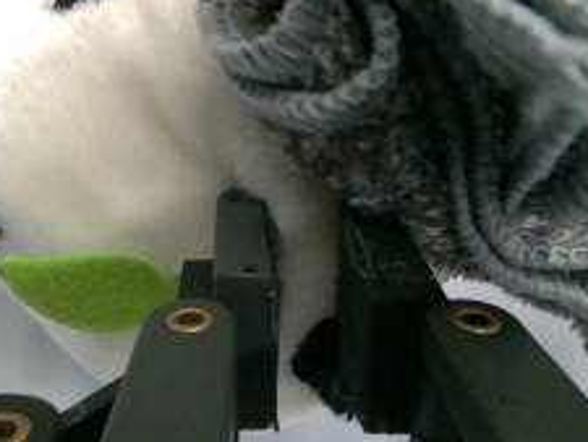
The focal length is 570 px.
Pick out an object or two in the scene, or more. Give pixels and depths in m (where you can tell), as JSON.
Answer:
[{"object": "green leaf", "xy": [74, 286], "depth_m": 0.113}, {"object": "folded cloth", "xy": [503, 85]}]

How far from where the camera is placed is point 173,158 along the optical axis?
0.100 meters

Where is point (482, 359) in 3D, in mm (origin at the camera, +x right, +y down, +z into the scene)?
(20, 15, 64)

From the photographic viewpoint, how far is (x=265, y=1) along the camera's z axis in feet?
0.322

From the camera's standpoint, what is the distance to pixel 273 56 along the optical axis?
0.288 feet

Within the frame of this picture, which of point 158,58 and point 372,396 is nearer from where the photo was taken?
point 372,396

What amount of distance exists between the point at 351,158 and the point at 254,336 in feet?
0.117

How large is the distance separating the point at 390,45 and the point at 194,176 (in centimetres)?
4.1

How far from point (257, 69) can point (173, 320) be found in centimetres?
4.3

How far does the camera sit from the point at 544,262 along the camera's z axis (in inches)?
3.78

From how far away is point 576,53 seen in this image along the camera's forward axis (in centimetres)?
7.3

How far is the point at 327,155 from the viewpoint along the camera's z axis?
9.7 cm

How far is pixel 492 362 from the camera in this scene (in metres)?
0.064

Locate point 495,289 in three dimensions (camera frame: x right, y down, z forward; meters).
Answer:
(0.095, 0.032, 0.280)

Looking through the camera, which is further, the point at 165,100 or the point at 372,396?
the point at 165,100

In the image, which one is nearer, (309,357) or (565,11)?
(565,11)

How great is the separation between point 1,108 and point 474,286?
23.1cm

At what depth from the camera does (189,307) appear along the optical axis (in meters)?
0.071
